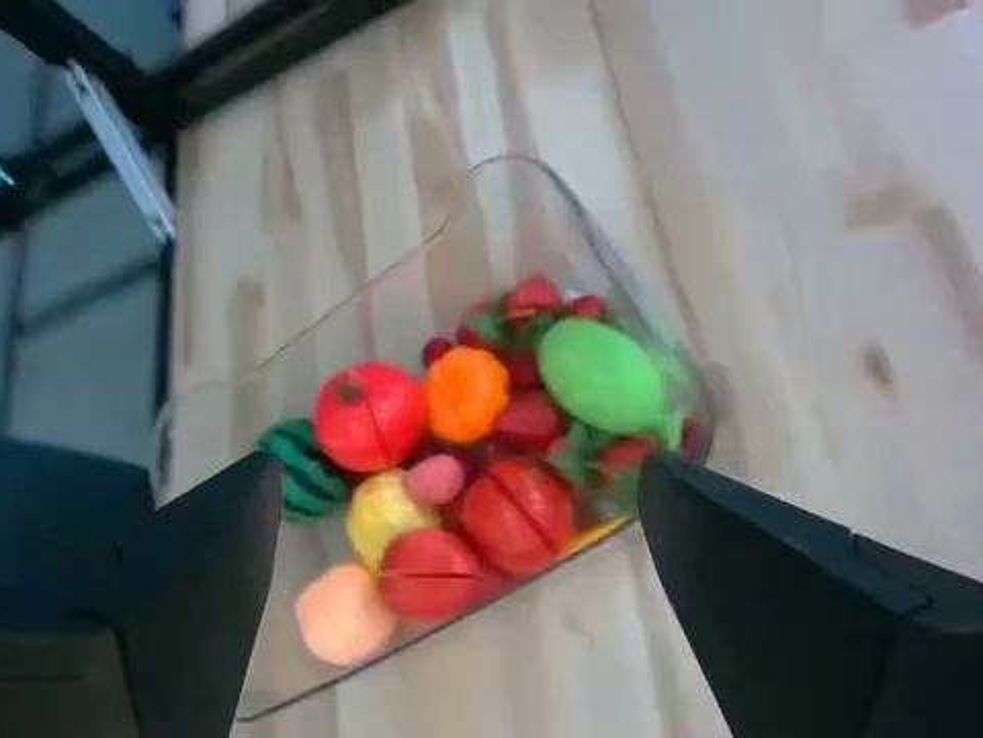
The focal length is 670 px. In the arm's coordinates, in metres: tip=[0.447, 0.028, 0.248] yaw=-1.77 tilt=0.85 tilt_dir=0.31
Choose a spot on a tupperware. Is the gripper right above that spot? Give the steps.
Tupperware: at (447, 228)
Spot straight below the gripper: (694, 566)
Error right in the picture ≈ -0.122 m
Error up in the picture ≈ 0.214 m
Picture right, in the arm's axes = (cos(yaw), sin(yaw)) = (cos(-1.77), sin(-1.77)) = (-0.198, -0.980)
Picture up, in the arm's axes = (-sin(yaw), cos(yaw)) = (0.980, -0.198)
Move = error right × picture right + error up × picture up = -0.122 × (-0.198, -0.980) + 0.214 × (0.980, -0.198) = (0.234, 0.077) m
Target = tip + move = (0.447, 0.028) + (0.234, 0.077) = (0.681, 0.105) m
Length of the move = √(0.234² + 0.077²) = 0.246 m
Lined up (within 0.02 m)? 0.246 ≥ 0.02, so no
